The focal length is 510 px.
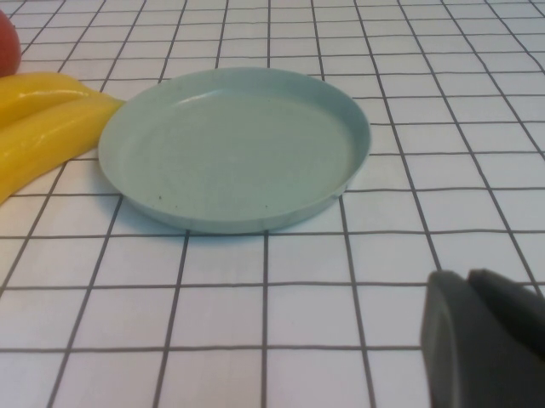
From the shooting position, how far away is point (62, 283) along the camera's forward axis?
301mm

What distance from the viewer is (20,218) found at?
34.4 centimetres

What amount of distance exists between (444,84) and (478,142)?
9.2 centimetres

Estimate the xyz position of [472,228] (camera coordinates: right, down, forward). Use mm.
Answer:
(126, 8, 325)

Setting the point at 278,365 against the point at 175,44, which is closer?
the point at 278,365

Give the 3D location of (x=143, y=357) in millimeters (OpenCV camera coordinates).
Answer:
(-64, 72, 263)

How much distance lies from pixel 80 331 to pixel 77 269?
47 millimetres

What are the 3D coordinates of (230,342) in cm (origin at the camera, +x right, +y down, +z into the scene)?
(-2.1, 6.6, 26.7)

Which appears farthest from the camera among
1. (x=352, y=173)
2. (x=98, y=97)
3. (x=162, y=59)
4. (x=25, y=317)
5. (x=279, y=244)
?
(x=162, y=59)

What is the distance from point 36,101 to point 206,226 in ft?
0.583

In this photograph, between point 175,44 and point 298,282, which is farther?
point 175,44

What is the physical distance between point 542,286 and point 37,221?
0.310m

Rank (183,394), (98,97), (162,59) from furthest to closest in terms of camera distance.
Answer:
1. (162,59)
2. (98,97)
3. (183,394)

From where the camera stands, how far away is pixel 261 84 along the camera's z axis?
1.472 feet

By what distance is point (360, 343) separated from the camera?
0.265 meters

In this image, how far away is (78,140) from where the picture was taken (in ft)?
1.249

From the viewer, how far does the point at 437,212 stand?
33.7cm

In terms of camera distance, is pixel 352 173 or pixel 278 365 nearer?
pixel 278 365

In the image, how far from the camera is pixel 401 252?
31.1 centimetres

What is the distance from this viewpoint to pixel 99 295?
11.57 inches

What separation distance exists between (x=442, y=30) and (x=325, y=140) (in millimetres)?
246

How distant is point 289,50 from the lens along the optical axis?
52.0 cm

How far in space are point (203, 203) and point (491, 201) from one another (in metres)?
0.191
